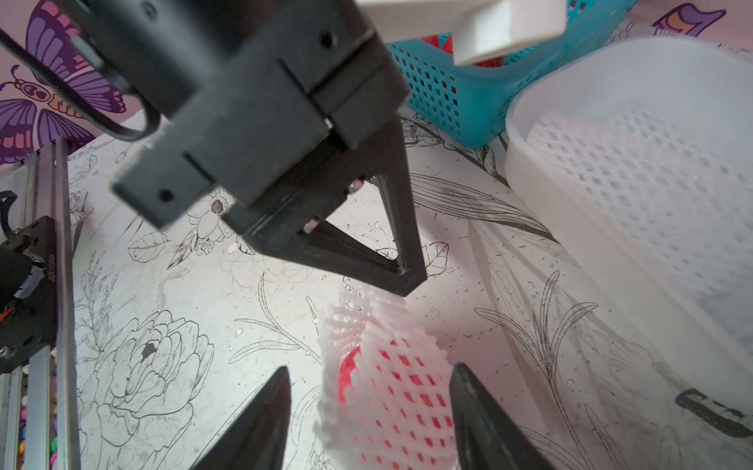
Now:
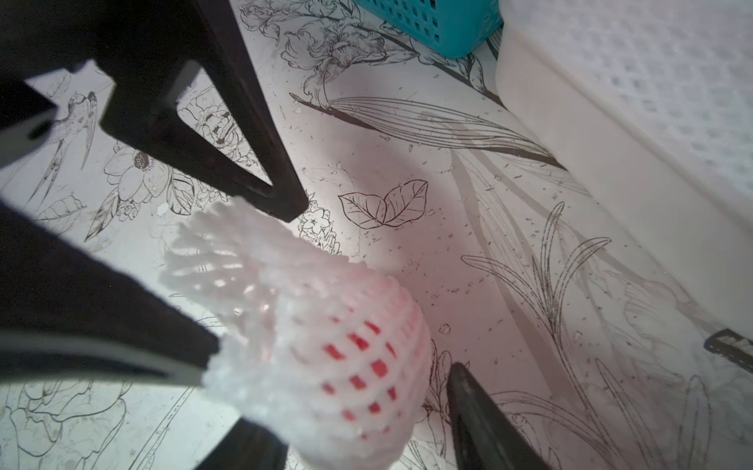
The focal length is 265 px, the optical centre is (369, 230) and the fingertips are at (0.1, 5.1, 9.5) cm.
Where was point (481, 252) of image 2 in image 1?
[491, 306]
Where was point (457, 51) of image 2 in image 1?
[475, 143]
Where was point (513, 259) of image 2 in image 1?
[517, 314]
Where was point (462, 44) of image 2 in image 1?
[479, 138]
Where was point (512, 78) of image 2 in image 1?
[517, 175]
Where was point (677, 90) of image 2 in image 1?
[632, 201]
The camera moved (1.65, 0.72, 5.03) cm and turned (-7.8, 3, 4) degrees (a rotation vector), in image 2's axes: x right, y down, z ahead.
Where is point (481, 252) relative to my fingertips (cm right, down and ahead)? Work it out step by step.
Match in image 1: (491, 306)
Lens distortion: small
With the camera's turn undone = (491, 306) rotated by (7.8, -3, -4) degrees = (475, 259)
Shift in y = 259 - 252 = 7 px, too small to triangulate
Depth by eye ≈ 16.8 cm
Right of the camera = (x - centre x) · depth / focal length = (481 - 369) · 16.8 / 265 = 7.1 cm
Down from the camera = (y - centre y) · depth / focal length = (252 - 230) · 16.8 / 265 = 1.4 cm
From the fingertips = (right, down, depth) - fingertips = (7.1, 1.4, 16.8) - (0.1, 5.1, 9.5) = (7.0, -3.7, 7.3) cm
Between the fingers? no
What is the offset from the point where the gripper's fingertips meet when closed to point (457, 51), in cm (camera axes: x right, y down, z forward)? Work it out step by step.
Match in image 1: (475, 143)
Lens distortion: small, but non-square pixels can throw off triangulation
Depth by eye ≈ 21.1 cm
Right of the camera ≈ 7.0 cm
Down from the camera ≈ -13.3 cm
From the fingertips = (right, down, depth) - fingertips = (7.0, -13.3, 21.1) - (0.1, 5.1, 9.5) = (6.9, -18.4, 11.6) cm
Between the fingers? no
